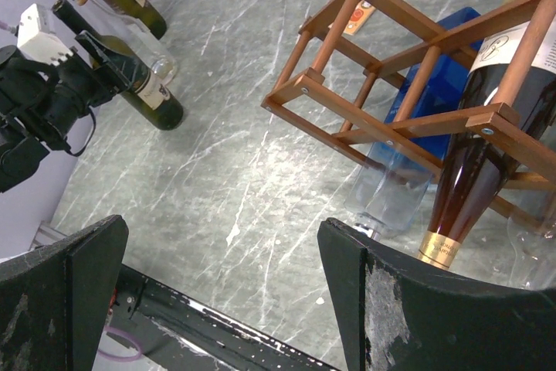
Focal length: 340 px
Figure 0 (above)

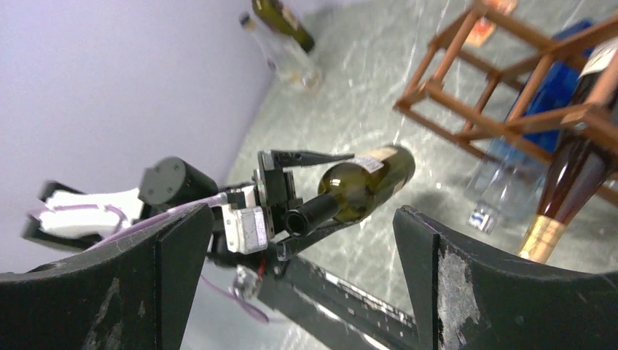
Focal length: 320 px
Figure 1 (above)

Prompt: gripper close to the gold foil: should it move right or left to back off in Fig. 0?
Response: Left.

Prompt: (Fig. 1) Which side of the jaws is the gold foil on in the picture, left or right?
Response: Right.

